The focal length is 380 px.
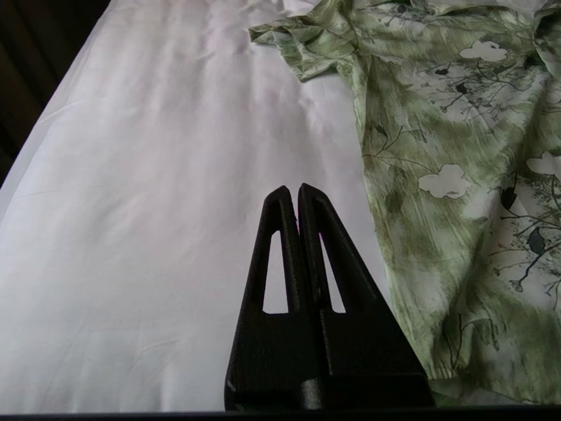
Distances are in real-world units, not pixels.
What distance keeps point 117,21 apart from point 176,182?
0.394 m

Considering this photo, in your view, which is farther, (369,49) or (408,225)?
(369,49)

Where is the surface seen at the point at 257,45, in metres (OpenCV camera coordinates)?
(-0.033, -0.237, 0.549)

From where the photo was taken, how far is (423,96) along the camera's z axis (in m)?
0.437

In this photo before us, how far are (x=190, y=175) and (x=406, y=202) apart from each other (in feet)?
0.685

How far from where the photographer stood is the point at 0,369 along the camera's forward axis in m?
0.274

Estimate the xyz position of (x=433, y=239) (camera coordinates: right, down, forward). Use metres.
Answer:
(0.120, 0.023, 0.303)

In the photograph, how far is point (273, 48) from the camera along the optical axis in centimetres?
54.0

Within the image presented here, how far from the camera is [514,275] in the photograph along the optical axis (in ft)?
0.955

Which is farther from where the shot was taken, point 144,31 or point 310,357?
point 144,31

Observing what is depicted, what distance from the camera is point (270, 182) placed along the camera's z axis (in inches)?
14.70

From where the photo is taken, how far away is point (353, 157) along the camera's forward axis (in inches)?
15.16

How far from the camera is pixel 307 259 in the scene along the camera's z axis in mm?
103

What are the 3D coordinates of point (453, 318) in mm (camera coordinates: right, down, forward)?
(119, 75, 267)

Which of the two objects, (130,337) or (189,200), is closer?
(130,337)

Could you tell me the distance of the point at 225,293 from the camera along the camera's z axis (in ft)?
1.000

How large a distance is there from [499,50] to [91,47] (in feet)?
1.805

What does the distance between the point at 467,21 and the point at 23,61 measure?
1.295 meters

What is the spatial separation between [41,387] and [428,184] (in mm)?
354

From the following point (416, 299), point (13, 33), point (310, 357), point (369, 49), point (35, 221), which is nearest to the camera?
point (310, 357)

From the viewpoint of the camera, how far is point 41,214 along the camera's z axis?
35.0 centimetres

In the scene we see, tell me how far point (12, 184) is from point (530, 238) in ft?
1.552

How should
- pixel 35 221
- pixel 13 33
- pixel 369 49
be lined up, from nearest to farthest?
pixel 35 221 < pixel 369 49 < pixel 13 33
